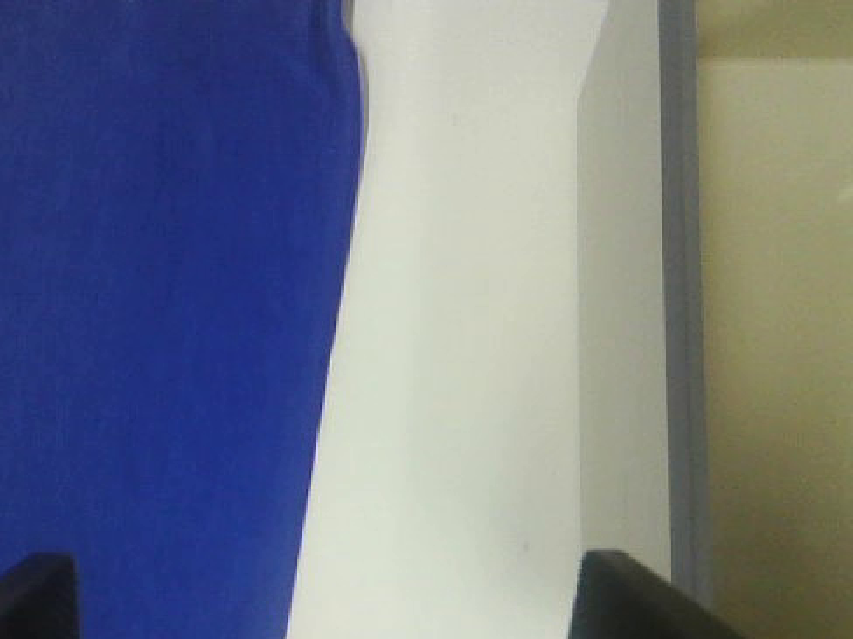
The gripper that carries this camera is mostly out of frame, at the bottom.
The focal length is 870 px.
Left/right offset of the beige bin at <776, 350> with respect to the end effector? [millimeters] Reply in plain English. The sideways correction needed to align the end effector with the beige bin at <776, 350> is 234 mm to the right.
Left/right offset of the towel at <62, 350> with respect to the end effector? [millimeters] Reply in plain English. The sideways correction needed to align the end effector with the towel at <62, 350> is 132 mm to the left.
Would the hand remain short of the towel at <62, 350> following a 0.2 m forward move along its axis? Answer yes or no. yes
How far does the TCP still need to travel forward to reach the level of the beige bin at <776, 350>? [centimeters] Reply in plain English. The beige bin at <776, 350> lies ahead of the gripper tips, along the gripper axis, by 31.2 cm.
